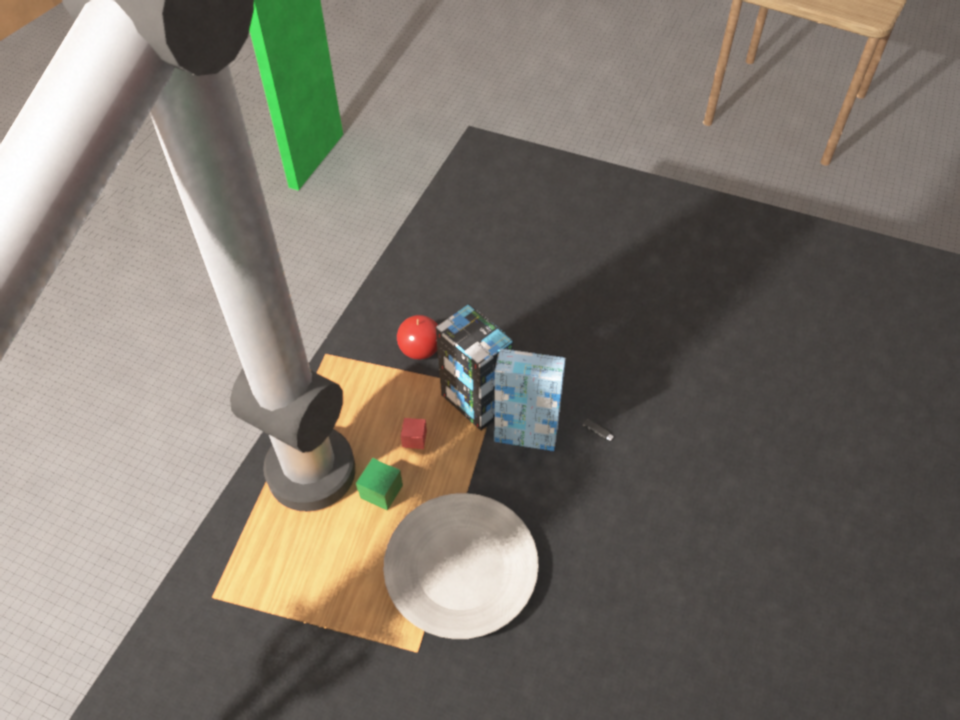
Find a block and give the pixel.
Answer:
(413,433)

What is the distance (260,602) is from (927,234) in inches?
84.77

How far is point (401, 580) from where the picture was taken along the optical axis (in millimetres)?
1125

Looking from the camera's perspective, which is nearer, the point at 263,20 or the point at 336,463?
the point at 336,463

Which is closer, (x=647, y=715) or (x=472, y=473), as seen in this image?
(x=647, y=715)

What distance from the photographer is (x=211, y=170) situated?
0.751 m

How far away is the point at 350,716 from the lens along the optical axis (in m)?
1.039

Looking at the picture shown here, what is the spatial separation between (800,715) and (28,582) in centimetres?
158.6

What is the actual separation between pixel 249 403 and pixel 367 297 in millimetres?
424

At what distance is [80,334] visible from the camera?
226.9 cm

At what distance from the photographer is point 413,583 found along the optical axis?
1.129 meters

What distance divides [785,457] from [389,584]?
0.591 metres

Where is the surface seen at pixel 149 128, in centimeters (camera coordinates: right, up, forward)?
(-106.0, 74.3, 277.5)

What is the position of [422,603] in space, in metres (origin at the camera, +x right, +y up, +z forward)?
(-0.074, -0.313, 1.111)

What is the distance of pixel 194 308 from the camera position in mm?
2318

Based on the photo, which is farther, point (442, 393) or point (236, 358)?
point (236, 358)

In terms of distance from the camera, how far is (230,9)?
2.160ft

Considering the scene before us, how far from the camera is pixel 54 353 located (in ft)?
7.323

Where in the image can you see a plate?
[460,566]
